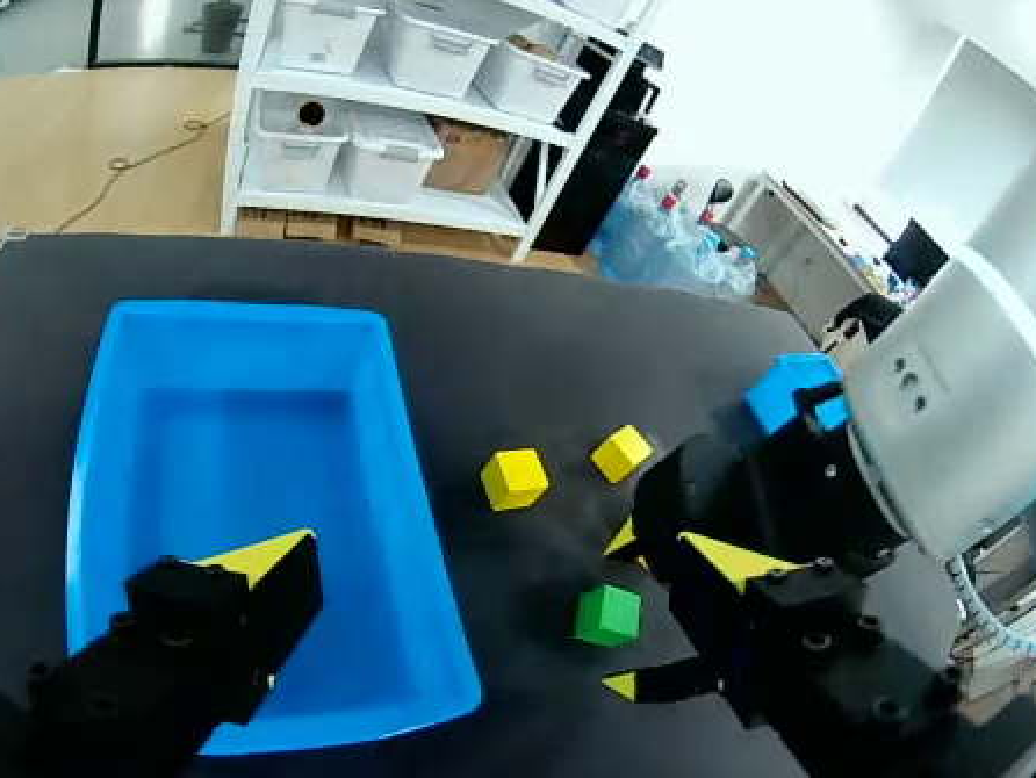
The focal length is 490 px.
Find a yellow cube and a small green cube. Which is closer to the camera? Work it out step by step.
Yellow cube: pixel (514, 479), depth ≈ 30.6 cm
Small green cube: pixel (607, 618), depth ≈ 25.9 cm
Depths: 25.9 < 30.6
Closer to the camera: small green cube
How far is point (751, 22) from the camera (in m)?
1.819
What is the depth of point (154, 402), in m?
0.258
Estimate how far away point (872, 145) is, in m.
2.577
